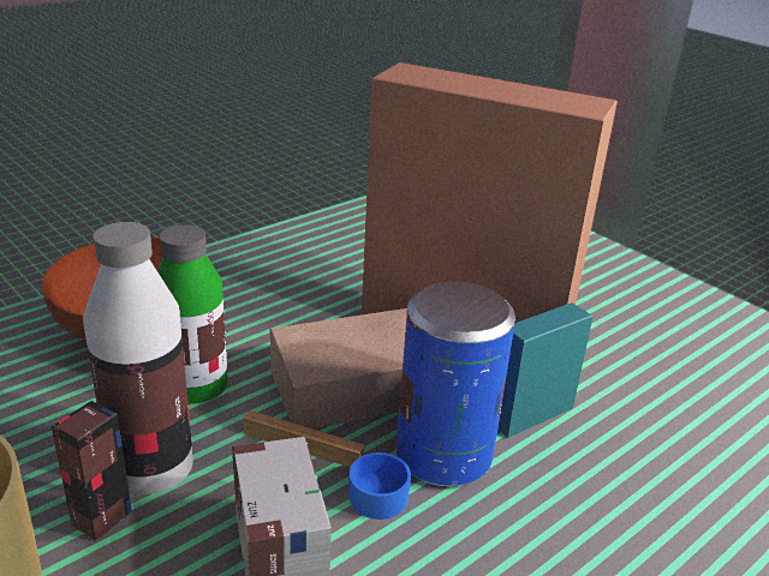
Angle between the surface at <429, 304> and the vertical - 90°
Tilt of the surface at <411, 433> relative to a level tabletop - 90°
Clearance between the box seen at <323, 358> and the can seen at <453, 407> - 18 millimetres
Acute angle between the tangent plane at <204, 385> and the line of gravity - 1°
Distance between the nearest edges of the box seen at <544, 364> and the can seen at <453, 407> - 17 millimetres
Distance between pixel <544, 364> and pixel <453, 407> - 97 millimetres
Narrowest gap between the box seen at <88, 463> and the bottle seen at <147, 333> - 10 millimetres
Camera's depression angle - 31°
